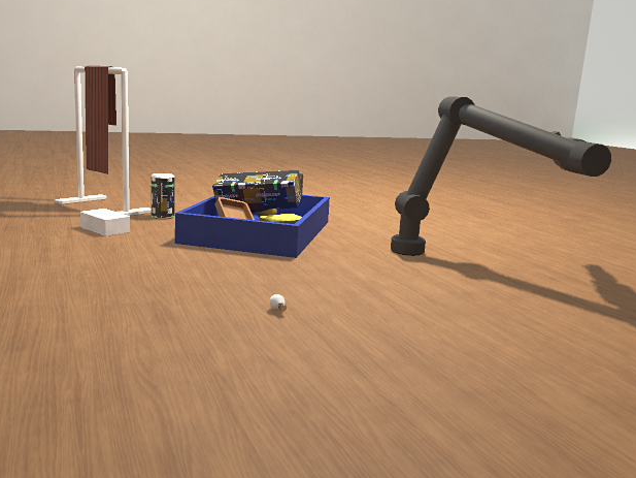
So how far away from us is the can near column 163, row 195 in this picture?
1) 1.61 m 2) 0.18 m 3) 0.77 m 4) 0.37 m
=> 1) 1.61 m
Depth-wise, the box near column 105, row 222 or the surface at column 176, row 295: which comes first?
1) the surface at column 176, row 295 2) the box near column 105, row 222
=> 1) the surface at column 176, row 295
Camera-wise, the surface at column 89, row 174 or the surface at column 96, row 82, which is closer?
1) the surface at column 96, row 82 2) the surface at column 89, row 174
=> 1) the surface at column 96, row 82
Checking: how far is the can near column 163, row 195 from the box near column 105, row 222?
1) 0.49 m 2) 0.23 m
=> 2) 0.23 m
How far off is the surface at column 89, row 174 from the surface at column 540, row 149?
1) 1.74 m 2) 0.28 m 3) 0.95 m 4) 0.51 m
=> 1) 1.74 m
Roughly how far is the surface at column 96, row 82 from the surface at column 417, row 236 in the actual scene?
1) 1.61 m 2) 0.99 m 3) 0.61 m
=> 2) 0.99 m
Find the depth of the surface at column 540, row 149.
1) 2.12 m 2) 1.22 m
=> 2) 1.22 m
